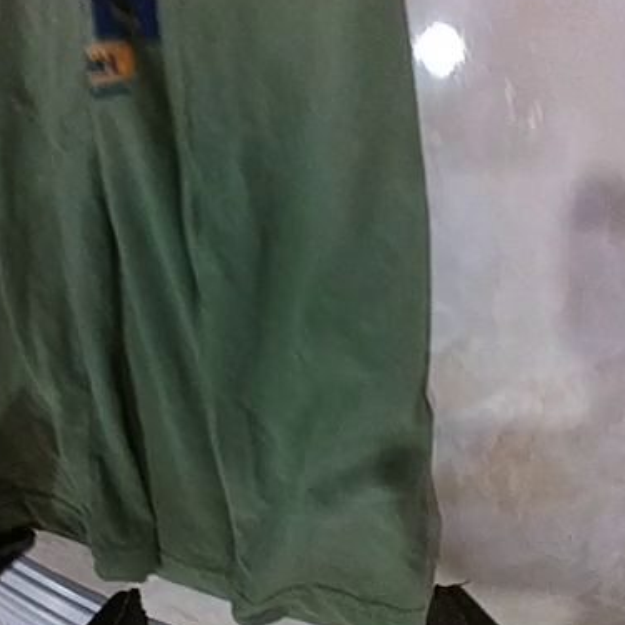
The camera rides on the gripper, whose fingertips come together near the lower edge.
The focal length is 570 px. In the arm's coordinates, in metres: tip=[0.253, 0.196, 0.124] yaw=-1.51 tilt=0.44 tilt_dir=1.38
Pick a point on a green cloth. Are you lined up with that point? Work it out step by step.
Green cloth: at (187, 210)
Spot straight below the gripper: (421, 379)
Offset right in the image ≈ -0.086 m
Offset up in the image ≈ 0.055 m
Image right, in the arm's axes = (cos(yaw), sin(yaw)) = (cos(-1.51), sin(-1.51)) = (0.061, -0.998)
Image up, in the arm's axes = (-sin(yaw), cos(yaw)) = (0.998, 0.061)
Move = offset right * image right + offset up * image up = -0.086 * (0.061, -0.998) + 0.055 * (0.998, 0.061) = (0.050, 0.089) m
Target = tip + move = (0.253, 0.196) + (0.050, 0.089) = (0.303, 0.285) m
Length of the move = sqrt(0.050^2 + 0.089^2) = 0.102 m
Lined up (within 0.02 m)? 0.102 >= 0.02, so no
